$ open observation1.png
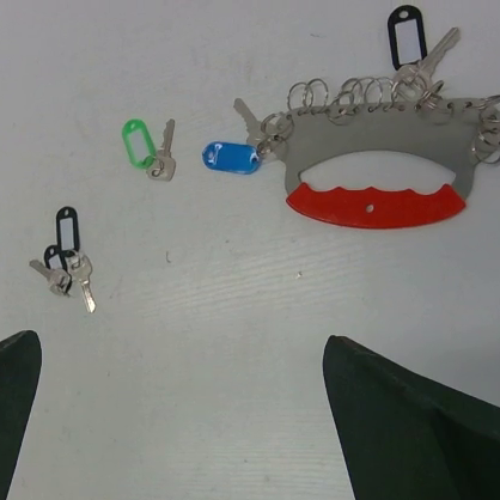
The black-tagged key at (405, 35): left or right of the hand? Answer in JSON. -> {"result": "right"}
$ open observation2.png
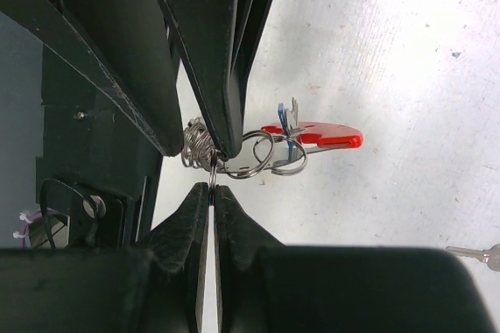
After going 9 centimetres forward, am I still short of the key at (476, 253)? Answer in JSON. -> {"result": false}
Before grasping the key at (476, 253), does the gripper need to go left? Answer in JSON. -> {"result": false}
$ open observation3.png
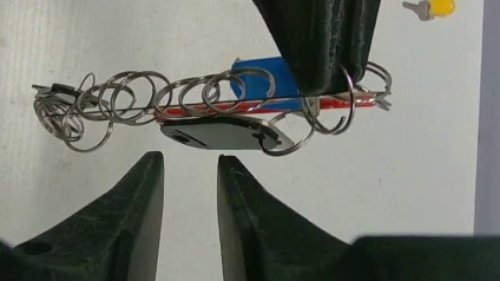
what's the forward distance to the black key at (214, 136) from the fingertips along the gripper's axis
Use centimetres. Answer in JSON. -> {"result_cm": 0.9}
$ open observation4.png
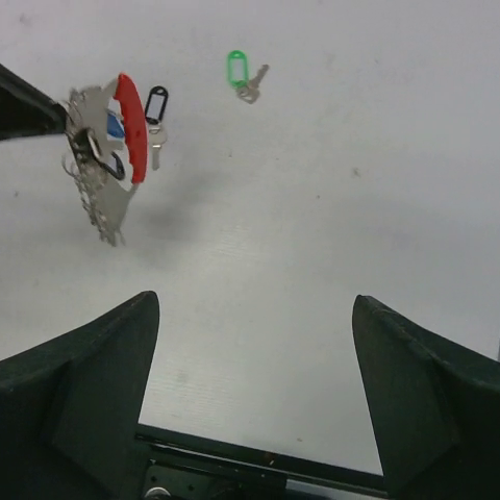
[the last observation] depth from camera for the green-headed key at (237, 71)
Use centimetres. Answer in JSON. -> {"result_cm": 48.2}
